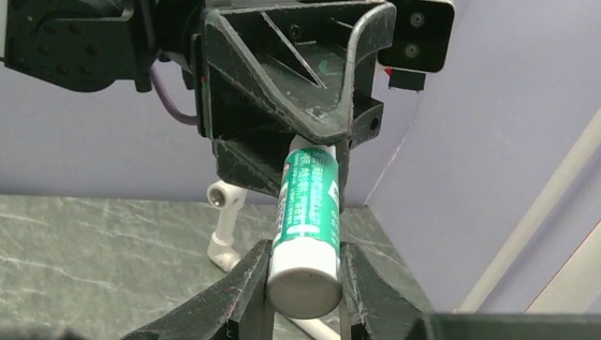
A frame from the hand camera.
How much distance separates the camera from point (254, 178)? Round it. 20 cm
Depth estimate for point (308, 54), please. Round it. 21 cm
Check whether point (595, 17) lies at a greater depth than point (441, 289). no
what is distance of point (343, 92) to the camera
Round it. 17 cm
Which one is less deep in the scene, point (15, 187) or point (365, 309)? point (365, 309)
